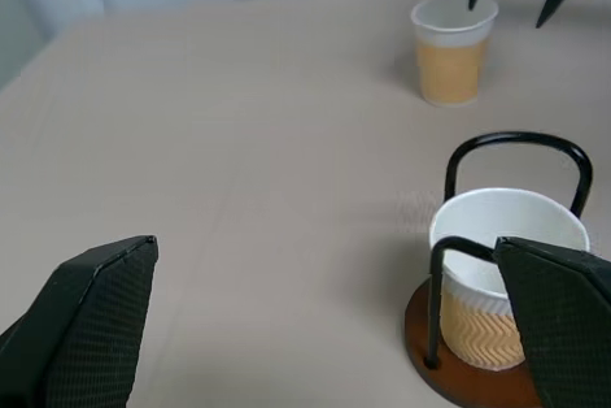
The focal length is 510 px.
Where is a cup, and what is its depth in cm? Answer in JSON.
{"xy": [453, 33], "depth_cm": 41.3}
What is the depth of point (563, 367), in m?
0.080
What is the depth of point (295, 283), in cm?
37.0
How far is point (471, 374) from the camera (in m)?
0.284
